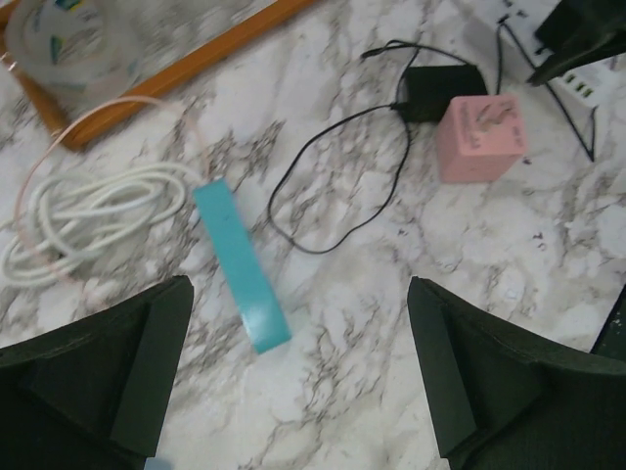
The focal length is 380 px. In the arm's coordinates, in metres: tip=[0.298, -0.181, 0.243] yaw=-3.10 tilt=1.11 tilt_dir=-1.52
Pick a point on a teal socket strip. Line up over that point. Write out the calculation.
Teal socket strip: at (240, 264)
Where the gripper would land: (314, 314)
Gap right in the image ≈ -0.063 m
Gap up in the image ≈ 0.041 m
Image right, in the arm's axes = (cos(yaw), sin(yaw)) = (cos(-3.10), sin(-3.10)) = (-0.999, -0.042)
Image up, in the arm's axes = (-sin(yaw), cos(yaw)) = (0.042, -0.999)
Move = gap right × image right + gap up × image up = -0.063 × (-0.999, -0.042) + 0.041 × (0.042, -0.999) = (0.065, -0.038) m
Goal = tip + move = (0.298, -0.181) + (0.065, -0.038) = (0.363, -0.219) m
Length of the move = √(0.065² + (-0.038)²) = 0.075 m
Already lined up (within 0.02 m)? 0.075 ≥ 0.02, so no
